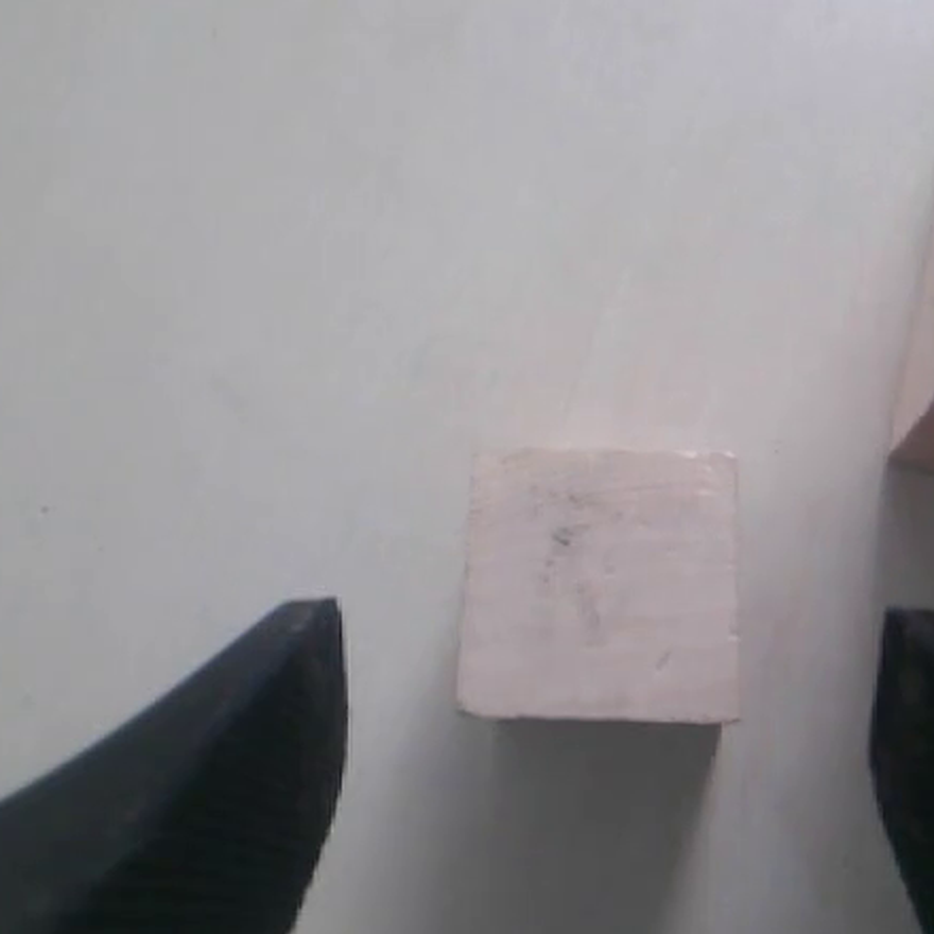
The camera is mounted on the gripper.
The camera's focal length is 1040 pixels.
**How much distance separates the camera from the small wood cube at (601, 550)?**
roughly 15.3cm

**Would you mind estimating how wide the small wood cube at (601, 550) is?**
roughly 3.9cm

